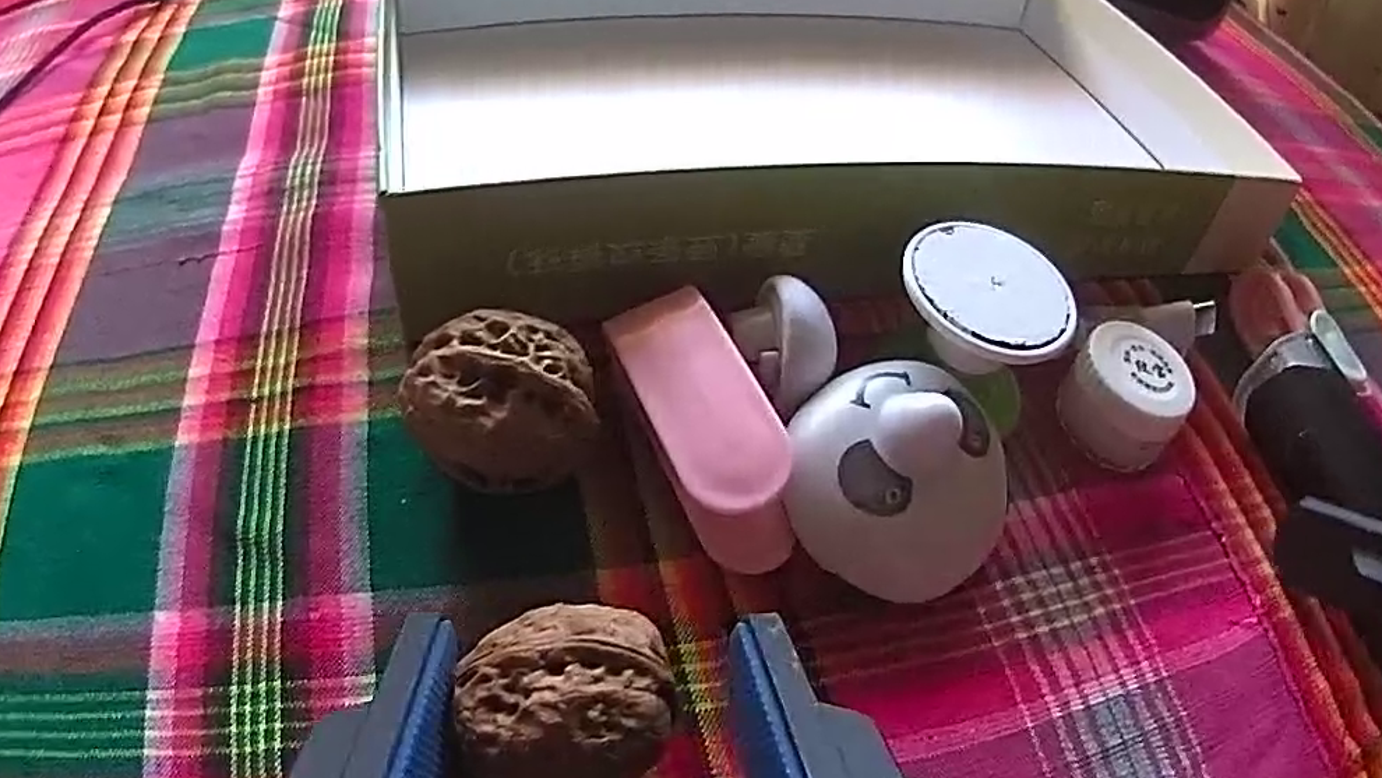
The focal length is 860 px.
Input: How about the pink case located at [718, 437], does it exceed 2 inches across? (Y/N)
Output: N
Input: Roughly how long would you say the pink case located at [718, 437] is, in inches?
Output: 1.9 inches
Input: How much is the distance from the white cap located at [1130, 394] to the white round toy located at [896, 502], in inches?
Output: 2.4 inches
